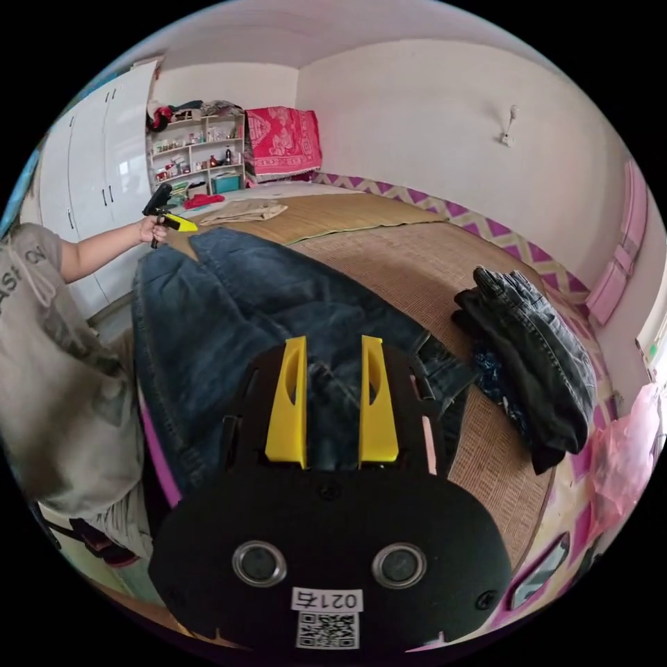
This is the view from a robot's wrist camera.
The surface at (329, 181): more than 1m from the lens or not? Yep
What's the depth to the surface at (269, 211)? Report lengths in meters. 0.892m
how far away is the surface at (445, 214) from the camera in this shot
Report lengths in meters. 1.392m
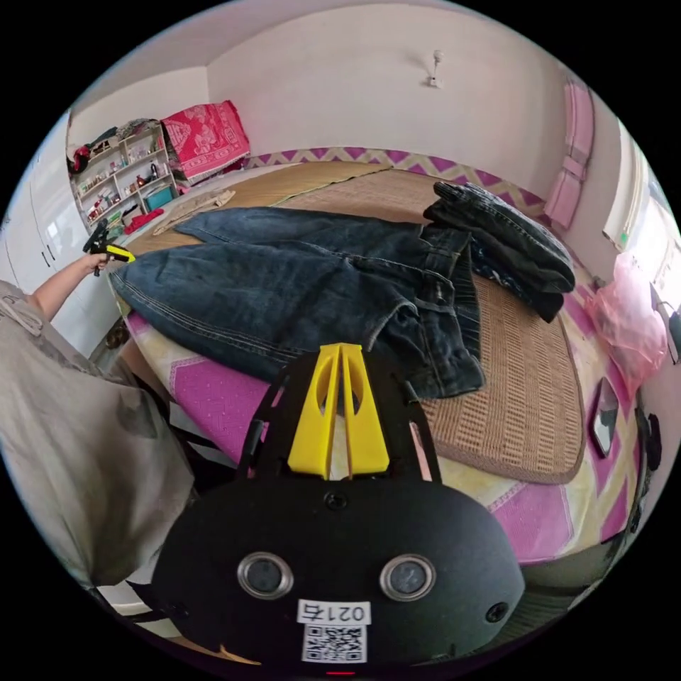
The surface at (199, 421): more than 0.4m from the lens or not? Nope
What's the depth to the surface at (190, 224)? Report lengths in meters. 0.616m
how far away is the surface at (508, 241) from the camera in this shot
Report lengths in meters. 0.316m
